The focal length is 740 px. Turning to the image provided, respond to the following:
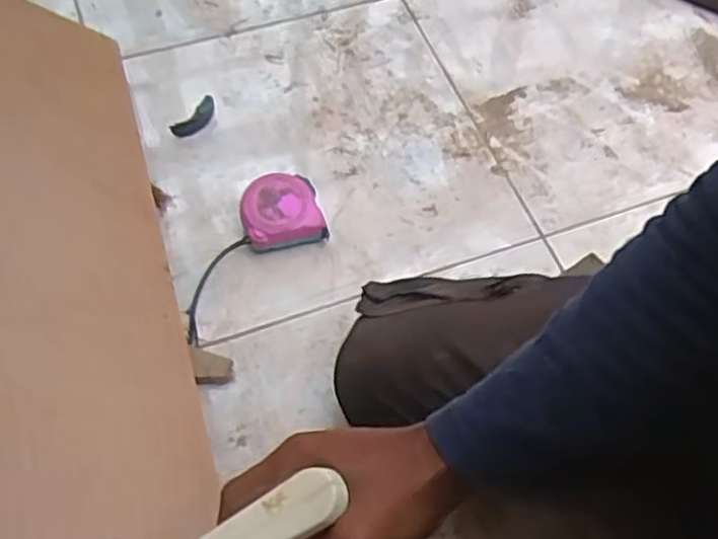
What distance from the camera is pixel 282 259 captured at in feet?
2.451

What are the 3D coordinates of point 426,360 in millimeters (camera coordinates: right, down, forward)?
(50, 68, 549)

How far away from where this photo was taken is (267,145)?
2.702 ft

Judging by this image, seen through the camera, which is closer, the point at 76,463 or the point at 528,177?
the point at 76,463

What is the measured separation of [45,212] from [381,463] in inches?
15.77

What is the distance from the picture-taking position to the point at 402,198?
0.798 metres

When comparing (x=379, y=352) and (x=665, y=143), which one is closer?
(x=379, y=352)

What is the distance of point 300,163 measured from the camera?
816 mm

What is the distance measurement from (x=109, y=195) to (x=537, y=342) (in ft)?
1.508

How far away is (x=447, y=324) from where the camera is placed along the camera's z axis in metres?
0.552

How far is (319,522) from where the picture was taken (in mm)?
346

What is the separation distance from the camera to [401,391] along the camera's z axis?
0.553 m

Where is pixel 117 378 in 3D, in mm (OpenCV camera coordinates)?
(-179, 81, 546)

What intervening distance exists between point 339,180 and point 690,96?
0.450 meters

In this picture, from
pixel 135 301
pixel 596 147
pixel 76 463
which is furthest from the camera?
pixel 596 147

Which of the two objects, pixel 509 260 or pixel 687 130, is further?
pixel 687 130

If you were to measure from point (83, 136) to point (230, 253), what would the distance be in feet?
0.582

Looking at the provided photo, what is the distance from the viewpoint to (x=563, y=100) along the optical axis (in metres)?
0.877

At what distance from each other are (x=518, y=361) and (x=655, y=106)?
63.2 cm

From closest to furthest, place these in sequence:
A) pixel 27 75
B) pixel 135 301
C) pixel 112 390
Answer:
pixel 112 390 < pixel 135 301 < pixel 27 75

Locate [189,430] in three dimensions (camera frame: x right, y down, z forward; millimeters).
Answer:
(-126, 120, 547)

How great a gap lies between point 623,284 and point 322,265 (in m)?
0.430

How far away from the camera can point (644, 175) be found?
82.9 cm
